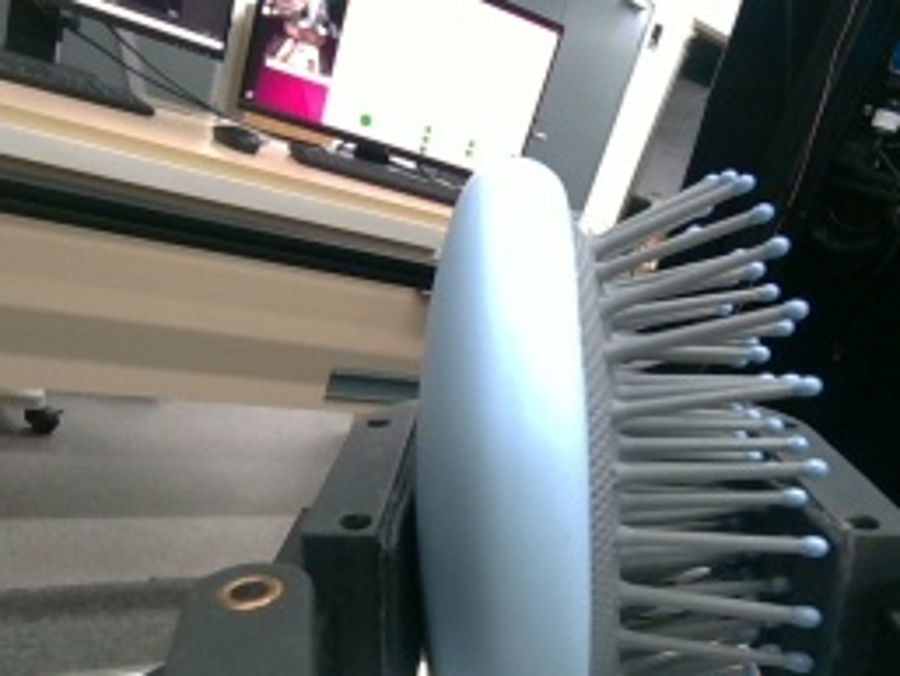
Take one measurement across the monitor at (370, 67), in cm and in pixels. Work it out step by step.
True size ≈ 61.9 cm
Edge pixels: (247, 45), (540, 98)
Apparent size = sqrt((540 - 247)^2 + (98 - 45)^2) = 298 px
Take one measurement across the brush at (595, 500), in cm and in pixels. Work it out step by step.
True size ≈ 4.3 cm
Edge pixels: (418, 500), (807, 500)
Apparent size = 807 - 418 = 389 px
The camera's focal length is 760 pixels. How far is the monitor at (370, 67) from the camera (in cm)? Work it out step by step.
Depth = focal length * true size / apparent size = 760 * 61.9 / 298 = 157.9 cm
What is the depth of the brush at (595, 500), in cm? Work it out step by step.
Depth = focal length * true size / apparent size = 760 * 4.3 / 389 = 8.4 cm
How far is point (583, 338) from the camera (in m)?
0.082
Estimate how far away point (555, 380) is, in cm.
7.6
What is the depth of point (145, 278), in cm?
119.4
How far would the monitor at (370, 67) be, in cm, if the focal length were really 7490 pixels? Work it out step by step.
Depth = focal length * true size / apparent size = 7490 * 61.9 / 298 = 1555.8 cm
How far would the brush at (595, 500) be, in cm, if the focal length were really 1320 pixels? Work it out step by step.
Depth = focal length * true size / apparent size = 1320 * 4.3 / 389 = 14.6 cm
